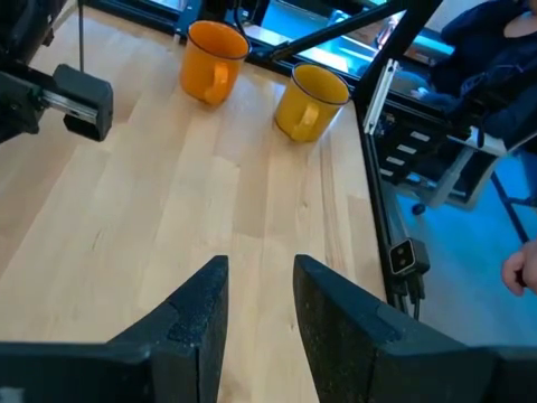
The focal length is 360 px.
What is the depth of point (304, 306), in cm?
9.3
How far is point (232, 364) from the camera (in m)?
0.39
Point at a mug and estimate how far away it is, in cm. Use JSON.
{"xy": [303, 118], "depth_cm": 60.4}
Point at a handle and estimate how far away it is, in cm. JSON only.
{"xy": [216, 93], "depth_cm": 61.5}
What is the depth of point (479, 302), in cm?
153.0
